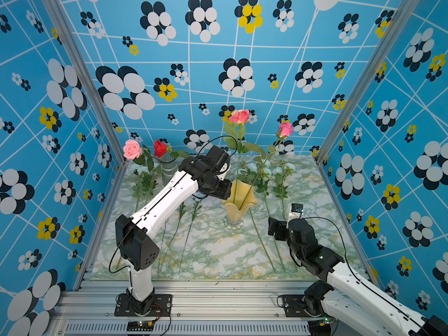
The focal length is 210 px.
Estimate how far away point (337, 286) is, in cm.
54.1
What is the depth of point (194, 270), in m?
0.834
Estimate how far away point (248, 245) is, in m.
0.902
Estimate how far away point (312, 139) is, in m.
1.169
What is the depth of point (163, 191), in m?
0.512
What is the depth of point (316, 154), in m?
1.252
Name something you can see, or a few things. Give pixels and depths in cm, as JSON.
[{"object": "white blue flower stem", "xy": [251, 211], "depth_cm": 100.1}, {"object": "red rose stem", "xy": [161, 149], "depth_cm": 85.2}]
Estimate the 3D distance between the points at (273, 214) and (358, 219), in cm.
38.1
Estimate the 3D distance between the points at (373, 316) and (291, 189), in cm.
65.9
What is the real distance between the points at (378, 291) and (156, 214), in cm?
55.1
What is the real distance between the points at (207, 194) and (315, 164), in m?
0.819
